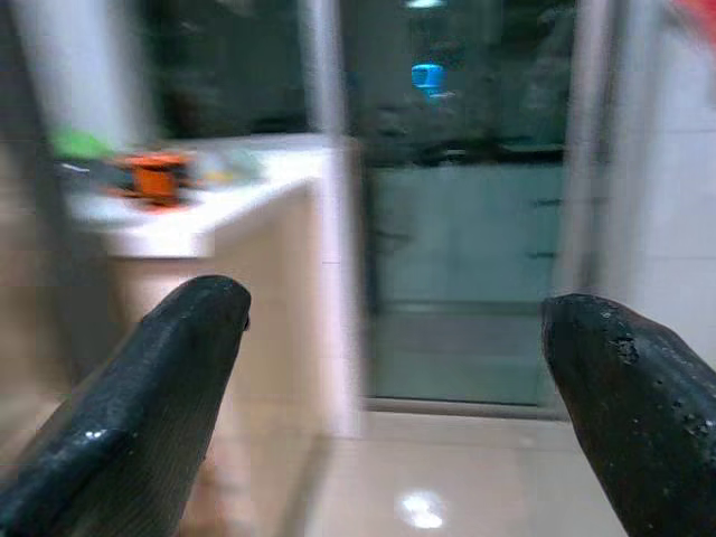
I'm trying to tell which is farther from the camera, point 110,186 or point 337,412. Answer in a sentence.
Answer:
Ranking point 110,186 and point 337,412 by depth, the farther comes out as point 337,412.
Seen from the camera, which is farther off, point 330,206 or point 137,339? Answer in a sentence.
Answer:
Out of point 330,206 and point 137,339, the one further from the camera is point 330,206.
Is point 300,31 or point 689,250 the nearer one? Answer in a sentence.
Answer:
Looking at point 300,31 and point 689,250, the camera sits closer to point 689,250.
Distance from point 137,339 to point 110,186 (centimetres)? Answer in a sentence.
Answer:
Point 137,339 lies at a distance from point 110,186 of about 87.5 centimetres.
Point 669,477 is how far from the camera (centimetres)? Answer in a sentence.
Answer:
The z-distance from the camera to point 669,477 is 6.5 centimetres.
